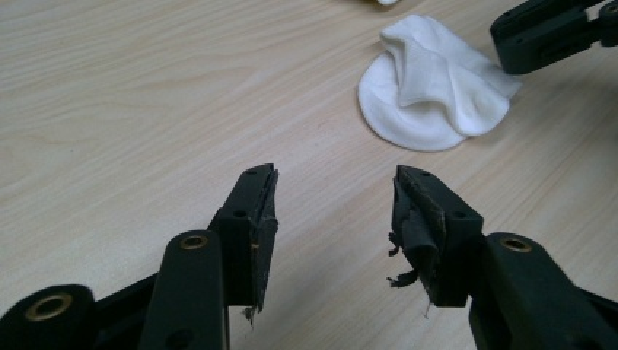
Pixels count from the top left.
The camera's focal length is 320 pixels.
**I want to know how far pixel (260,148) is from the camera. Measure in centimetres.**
16.6 cm

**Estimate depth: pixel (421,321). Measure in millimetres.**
129 mm

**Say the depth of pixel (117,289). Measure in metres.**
0.123 m

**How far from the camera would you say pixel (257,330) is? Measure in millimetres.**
121 mm

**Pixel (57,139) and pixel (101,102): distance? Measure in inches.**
1.1 in

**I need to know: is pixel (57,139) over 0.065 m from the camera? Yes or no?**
yes

